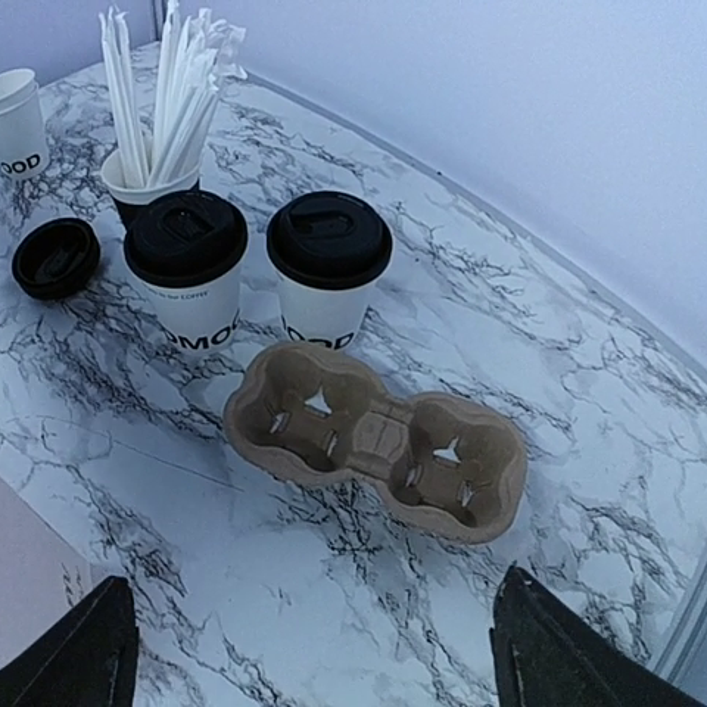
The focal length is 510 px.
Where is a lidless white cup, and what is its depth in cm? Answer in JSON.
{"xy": [9, 117], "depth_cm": 47.7}
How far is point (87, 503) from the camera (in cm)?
34.2
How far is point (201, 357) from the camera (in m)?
0.421
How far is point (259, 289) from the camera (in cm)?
46.8
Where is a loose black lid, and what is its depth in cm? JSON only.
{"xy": [56, 257], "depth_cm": 45.6}
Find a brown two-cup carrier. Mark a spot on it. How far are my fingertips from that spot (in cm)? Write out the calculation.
Where the fingertips would meet: at (316, 607), depth ≈ 9.4 cm
Brown two-cup carrier: at (376, 442), depth ≈ 33.7 cm
Forward = object depth - fingertip depth = 33.7 - 9.4 = 24.3 cm
Right of the fingertips ≈ 4.3 cm
Down from the fingertips ≈ 1.1 cm
Total distance = √(forward² + right² + down²) = √(24.3² + 4.3² + 1.1²) = 24.7 cm
